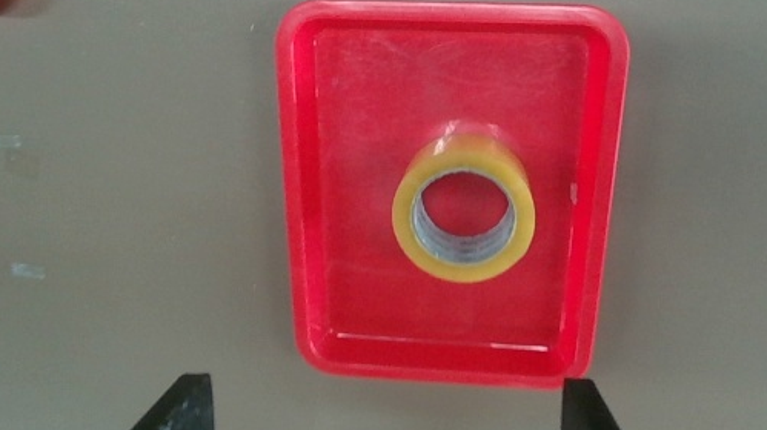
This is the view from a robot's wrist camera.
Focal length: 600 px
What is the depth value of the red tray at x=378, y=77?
Approximately 48.2 centimeters
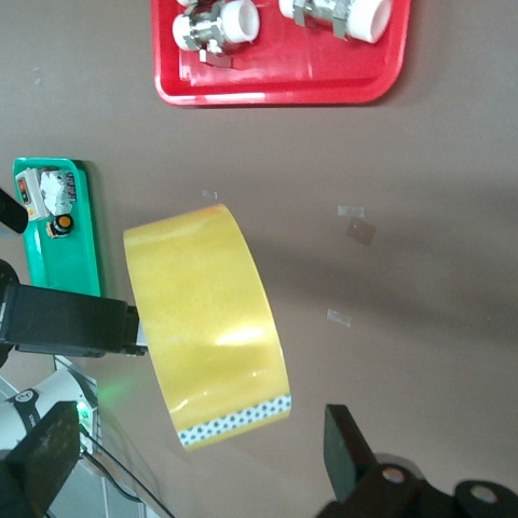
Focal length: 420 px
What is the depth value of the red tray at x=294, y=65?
Approximately 46.3 centimeters
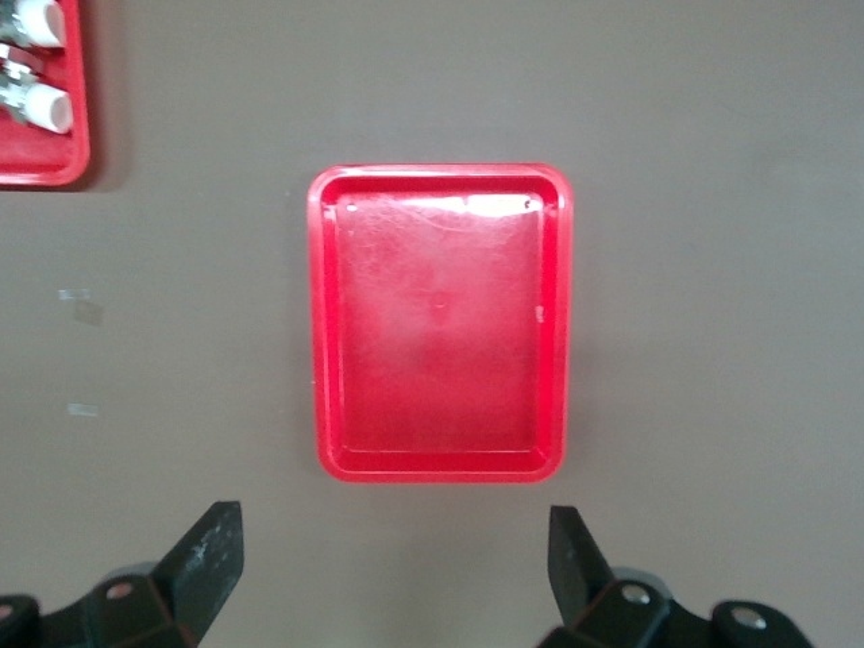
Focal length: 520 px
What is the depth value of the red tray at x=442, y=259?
Approximately 55.5 centimeters
